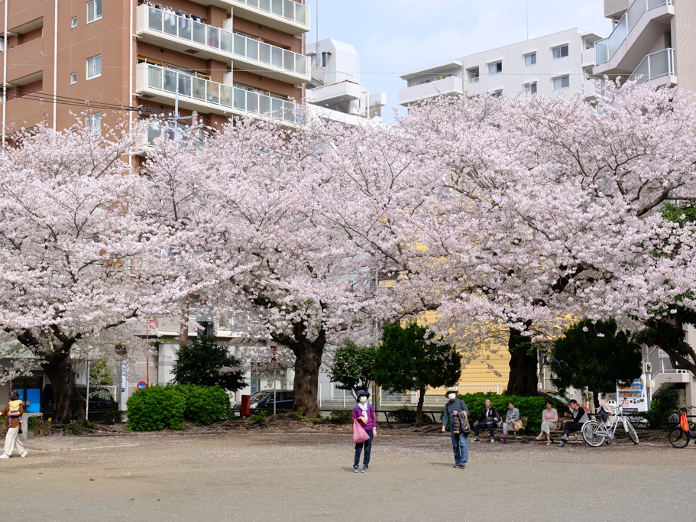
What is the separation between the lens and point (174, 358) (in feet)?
145

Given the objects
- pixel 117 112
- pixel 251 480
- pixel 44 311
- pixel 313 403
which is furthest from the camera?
pixel 117 112

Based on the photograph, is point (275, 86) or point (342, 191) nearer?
point (342, 191)

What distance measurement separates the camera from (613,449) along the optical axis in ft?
67.9

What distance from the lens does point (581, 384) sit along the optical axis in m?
23.5

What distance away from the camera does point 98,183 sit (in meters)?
25.6

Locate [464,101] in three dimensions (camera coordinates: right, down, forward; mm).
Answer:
(5385, -7405, 40058)

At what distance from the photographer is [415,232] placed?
989 inches

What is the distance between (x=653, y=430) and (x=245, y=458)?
42.4ft

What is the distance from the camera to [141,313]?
26017 millimetres

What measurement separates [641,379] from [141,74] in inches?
1029

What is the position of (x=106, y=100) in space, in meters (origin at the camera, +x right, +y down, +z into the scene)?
(-11.52, -7.66, 41.13)

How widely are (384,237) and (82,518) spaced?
16.8 m

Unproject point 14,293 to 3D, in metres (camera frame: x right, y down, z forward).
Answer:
(-9.84, 0.95, 25.41)

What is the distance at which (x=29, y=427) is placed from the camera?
2561cm

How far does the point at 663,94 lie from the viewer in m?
26.5

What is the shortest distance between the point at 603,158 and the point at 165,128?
14.6 meters

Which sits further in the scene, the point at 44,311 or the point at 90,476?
the point at 44,311

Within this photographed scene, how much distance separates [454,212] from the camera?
2556 cm

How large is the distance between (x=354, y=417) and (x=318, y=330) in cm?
1318

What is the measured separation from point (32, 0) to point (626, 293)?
36349 millimetres

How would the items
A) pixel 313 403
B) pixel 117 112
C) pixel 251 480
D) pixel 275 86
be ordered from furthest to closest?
pixel 275 86 > pixel 117 112 > pixel 313 403 > pixel 251 480

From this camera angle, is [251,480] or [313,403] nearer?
[251,480]
